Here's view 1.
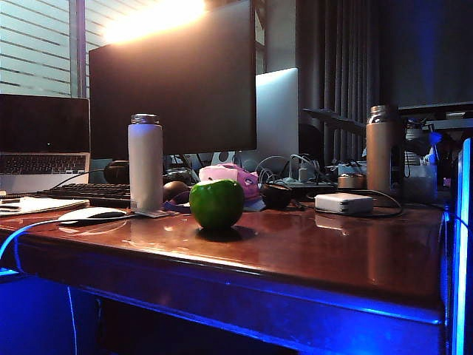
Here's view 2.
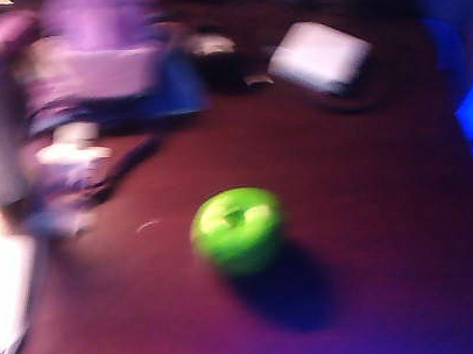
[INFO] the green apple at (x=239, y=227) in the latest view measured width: 8.2 cm
